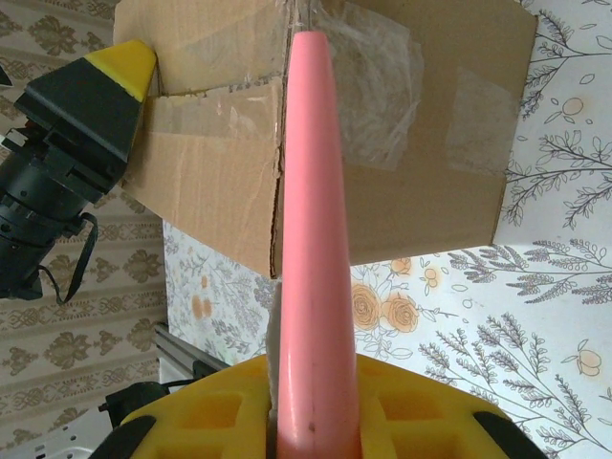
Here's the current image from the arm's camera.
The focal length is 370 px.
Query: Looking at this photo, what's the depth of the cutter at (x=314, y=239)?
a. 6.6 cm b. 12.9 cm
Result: a
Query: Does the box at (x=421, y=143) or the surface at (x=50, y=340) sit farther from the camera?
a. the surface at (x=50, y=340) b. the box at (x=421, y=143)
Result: a
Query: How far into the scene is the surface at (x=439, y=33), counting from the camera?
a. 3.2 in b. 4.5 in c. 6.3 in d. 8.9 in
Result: c
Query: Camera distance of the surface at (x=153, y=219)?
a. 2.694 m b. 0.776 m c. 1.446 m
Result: b
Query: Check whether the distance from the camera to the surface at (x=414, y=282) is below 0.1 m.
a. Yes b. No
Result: b
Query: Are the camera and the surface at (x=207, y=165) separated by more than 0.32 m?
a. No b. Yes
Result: a
